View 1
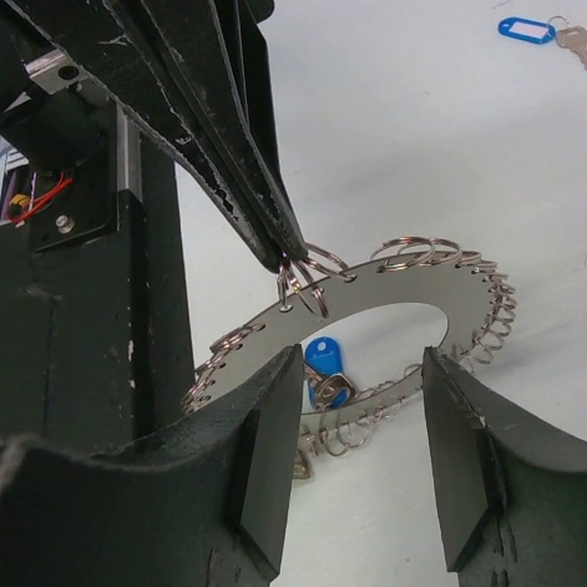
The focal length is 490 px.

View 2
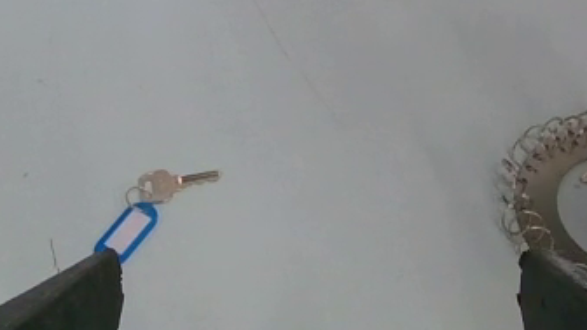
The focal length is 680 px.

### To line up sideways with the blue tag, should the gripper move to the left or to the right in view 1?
right

